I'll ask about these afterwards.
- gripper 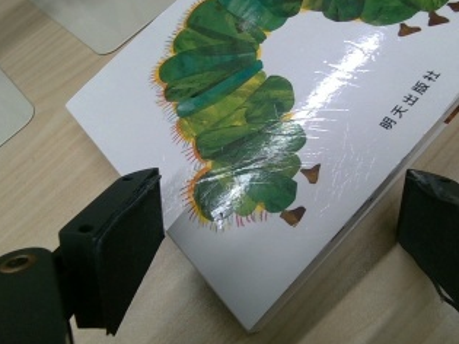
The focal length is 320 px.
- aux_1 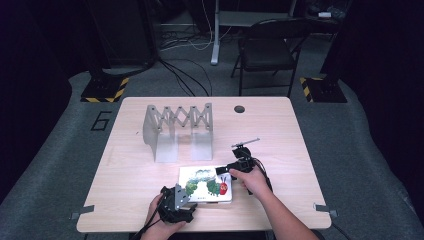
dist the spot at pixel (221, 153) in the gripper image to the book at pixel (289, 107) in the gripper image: 26 mm
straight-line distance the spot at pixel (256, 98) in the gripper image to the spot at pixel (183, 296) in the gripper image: 73 mm
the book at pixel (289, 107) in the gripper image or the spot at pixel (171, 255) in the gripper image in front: the book at pixel (289, 107) in the gripper image
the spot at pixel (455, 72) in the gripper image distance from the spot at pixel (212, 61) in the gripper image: 89 mm
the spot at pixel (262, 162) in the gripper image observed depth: 94 mm
